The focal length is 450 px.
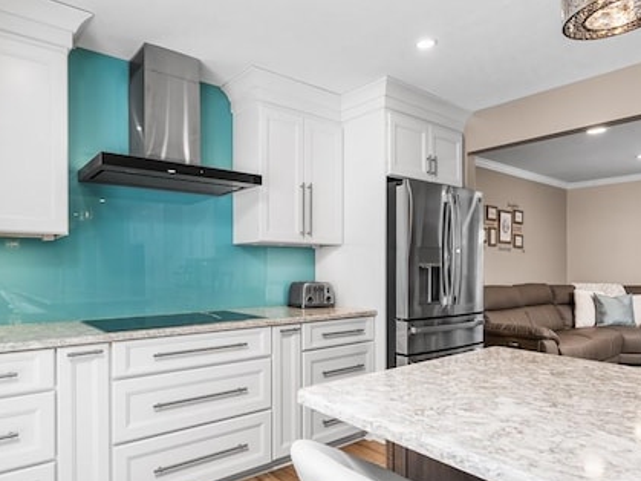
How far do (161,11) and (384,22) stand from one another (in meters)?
1.11

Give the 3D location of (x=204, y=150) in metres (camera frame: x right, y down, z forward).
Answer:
(-0.79, -0.59, 2.95)

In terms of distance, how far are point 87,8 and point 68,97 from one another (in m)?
0.44

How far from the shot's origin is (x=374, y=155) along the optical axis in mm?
3176

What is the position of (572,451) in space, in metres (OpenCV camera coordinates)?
(0.43, 0.36, 0.79)

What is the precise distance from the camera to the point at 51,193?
201 centimetres

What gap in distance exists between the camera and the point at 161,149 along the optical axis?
8.03 ft

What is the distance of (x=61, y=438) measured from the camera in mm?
1711

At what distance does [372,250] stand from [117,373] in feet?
6.01

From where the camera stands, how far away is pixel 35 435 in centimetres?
165

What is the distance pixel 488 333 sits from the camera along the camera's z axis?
14.6ft

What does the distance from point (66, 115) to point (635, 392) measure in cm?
241

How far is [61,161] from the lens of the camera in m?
2.04

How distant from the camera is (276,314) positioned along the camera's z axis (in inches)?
109

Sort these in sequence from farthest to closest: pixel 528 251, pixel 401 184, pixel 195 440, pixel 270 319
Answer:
pixel 528 251 > pixel 401 184 > pixel 270 319 > pixel 195 440

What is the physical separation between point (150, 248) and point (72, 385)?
3.35ft

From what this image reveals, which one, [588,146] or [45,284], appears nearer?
[45,284]

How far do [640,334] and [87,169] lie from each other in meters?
5.72

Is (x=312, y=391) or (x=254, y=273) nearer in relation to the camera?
(x=312, y=391)

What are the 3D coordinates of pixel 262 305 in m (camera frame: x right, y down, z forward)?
(-0.43, 0.47, 3.17)

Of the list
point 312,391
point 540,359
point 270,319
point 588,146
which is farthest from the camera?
point 588,146

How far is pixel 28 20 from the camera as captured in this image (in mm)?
1979

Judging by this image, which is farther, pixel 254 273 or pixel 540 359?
pixel 254 273
